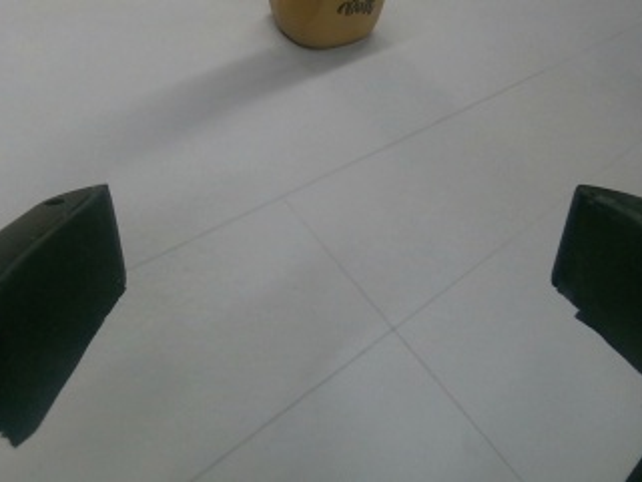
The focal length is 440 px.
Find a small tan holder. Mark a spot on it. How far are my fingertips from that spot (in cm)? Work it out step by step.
Where the fingertips would meet: at (330, 222), depth: about 10.8 cm
Small tan holder: at (324, 25), depth: about 30.2 cm
Ahead = object depth - fingertip depth = 30.2 - 10.8 = 19.4 cm
Right of the fingertips: about 0.4 cm
Down from the fingertips: about -14.6 cm
Straight-line distance = sqrt(ahead^2 + right^2 + down^2) = sqrt(19.4^2 + 0.4^2 + (-14.6)^2) = 24.3 cm
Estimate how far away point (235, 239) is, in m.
0.220
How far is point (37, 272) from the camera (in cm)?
6.3
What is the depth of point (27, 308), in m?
0.061
